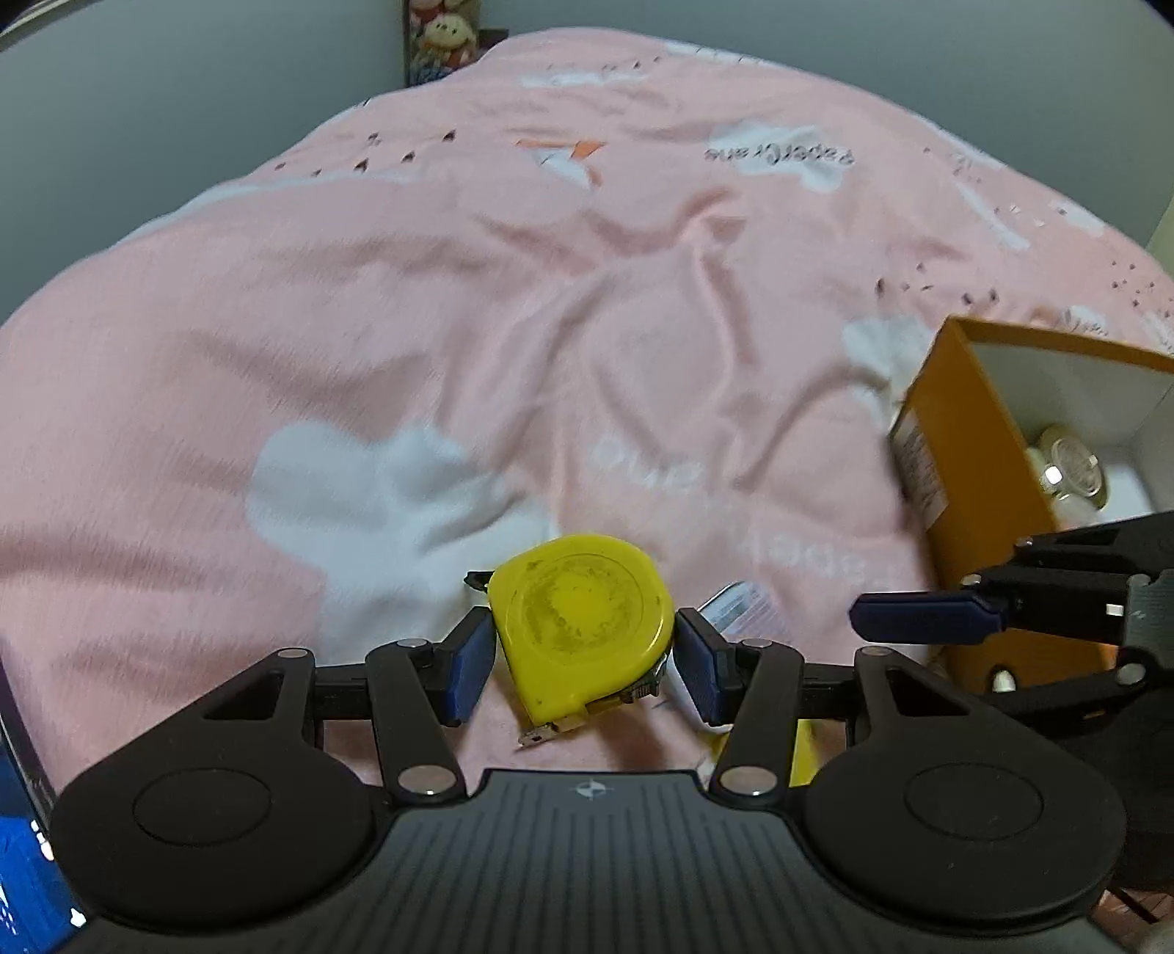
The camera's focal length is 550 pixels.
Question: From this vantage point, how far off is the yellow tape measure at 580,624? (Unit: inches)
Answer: about 5.6 inches

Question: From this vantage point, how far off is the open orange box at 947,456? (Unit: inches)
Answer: about 9.8 inches

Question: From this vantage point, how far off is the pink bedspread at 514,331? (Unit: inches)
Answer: about 9.6 inches

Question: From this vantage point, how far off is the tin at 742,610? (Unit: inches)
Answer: about 8.6 inches

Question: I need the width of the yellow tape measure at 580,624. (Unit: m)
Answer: about 0.047 metres

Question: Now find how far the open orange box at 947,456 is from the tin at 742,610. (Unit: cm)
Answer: about 14.9 centimetres

